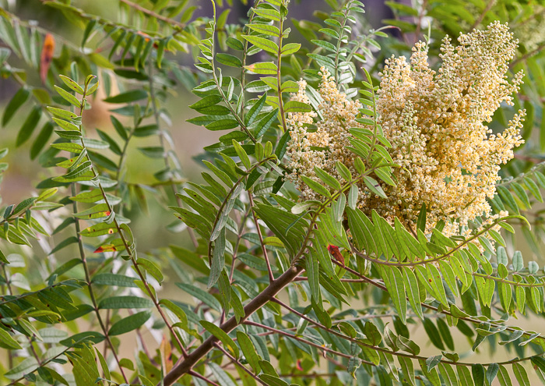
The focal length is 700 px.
camera range to the cream flower cluster @ (x=423, y=129): 0.46 meters.
the green leaflet @ (x=217, y=259) depth value: 0.46 meters.
point (x=332, y=129) depth estimate: 0.47 meters.
point (x=498, y=32) depth value: 0.46 meters.
point (x=396, y=280) distance from viewpoint: 0.45 meters.
point (x=314, y=139) camera range: 0.47 meters.
point (x=396, y=280) to the cream flower cluster @ (x=423, y=129) dist: 0.10 meters.
